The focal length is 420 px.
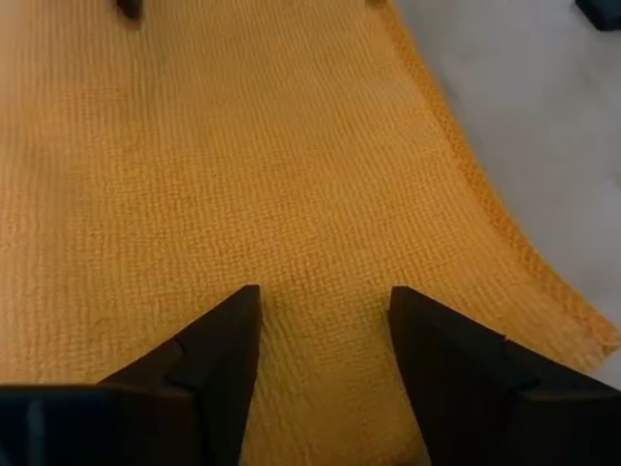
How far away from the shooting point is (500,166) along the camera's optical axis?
152 millimetres

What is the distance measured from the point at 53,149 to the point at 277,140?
0.069m

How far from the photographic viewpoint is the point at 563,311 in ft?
0.401

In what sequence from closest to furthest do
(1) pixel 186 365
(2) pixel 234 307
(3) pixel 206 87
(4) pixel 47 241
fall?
(1) pixel 186 365 < (2) pixel 234 307 < (4) pixel 47 241 < (3) pixel 206 87

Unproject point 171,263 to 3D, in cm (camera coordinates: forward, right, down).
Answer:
(11.5, -3.9, 0.8)

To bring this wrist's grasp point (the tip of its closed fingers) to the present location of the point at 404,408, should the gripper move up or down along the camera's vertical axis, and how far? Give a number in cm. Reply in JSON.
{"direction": "down", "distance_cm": 2.4}

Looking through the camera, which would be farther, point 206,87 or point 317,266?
point 206,87

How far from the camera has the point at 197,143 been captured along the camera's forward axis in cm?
13.6

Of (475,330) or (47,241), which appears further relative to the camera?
(47,241)

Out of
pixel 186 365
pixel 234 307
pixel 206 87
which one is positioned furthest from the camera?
pixel 206 87

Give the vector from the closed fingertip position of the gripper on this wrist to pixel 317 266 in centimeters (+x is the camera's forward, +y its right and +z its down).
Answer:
(1.1, -0.4, -1.1)

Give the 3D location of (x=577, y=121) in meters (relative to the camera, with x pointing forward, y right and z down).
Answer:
(0.169, 0.106, -0.044)

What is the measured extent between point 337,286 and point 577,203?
0.308ft

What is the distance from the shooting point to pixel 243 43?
16.1cm

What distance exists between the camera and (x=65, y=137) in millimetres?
127

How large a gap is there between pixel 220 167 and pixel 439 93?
0.290 feet

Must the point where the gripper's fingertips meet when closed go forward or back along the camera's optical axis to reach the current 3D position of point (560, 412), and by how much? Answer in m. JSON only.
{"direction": "back", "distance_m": 0.059}

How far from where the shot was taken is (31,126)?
4.99 inches

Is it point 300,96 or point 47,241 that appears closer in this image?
point 47,241

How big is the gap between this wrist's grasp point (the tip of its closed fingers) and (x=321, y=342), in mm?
9

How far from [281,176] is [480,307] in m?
0.071

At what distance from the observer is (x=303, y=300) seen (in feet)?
0.377

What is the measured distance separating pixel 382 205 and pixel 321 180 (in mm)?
21

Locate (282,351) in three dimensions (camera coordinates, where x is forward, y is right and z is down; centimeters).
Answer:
(10.7, -0.7, 3.1)

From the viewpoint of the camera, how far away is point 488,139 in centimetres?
15.8

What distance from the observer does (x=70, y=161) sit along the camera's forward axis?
12.4 cm
